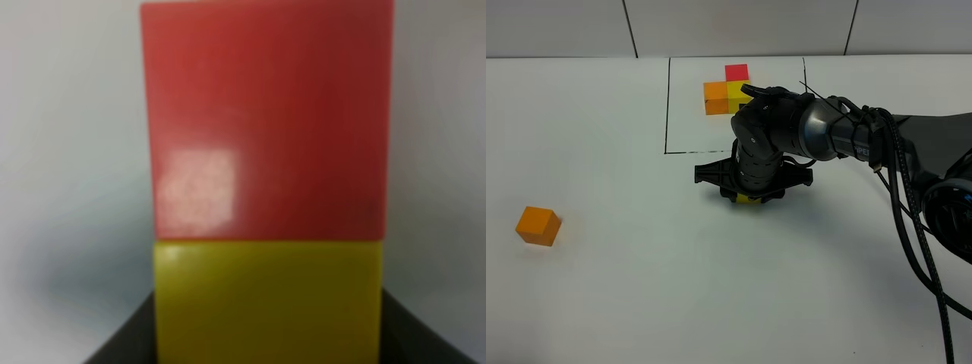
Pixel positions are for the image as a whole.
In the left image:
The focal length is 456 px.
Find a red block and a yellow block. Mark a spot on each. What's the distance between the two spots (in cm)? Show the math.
Red block: pixel (265, 114), depth ≈ 8.7 cm
Yellow block: pixel (265, 303), depth ≈ 9.2 cm
Difference across the image ≈ 3.7 cm
Depth difference = 9.2 - 8.7 = 0.5 cm
Total distance = sqrt(difference across the image^2 + depth difference^2) = sqrt(3.7^2 + 0.5^2) = 3.7 cm
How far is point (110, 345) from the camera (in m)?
0.087
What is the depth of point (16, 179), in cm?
12.5
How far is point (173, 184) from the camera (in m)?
0.090
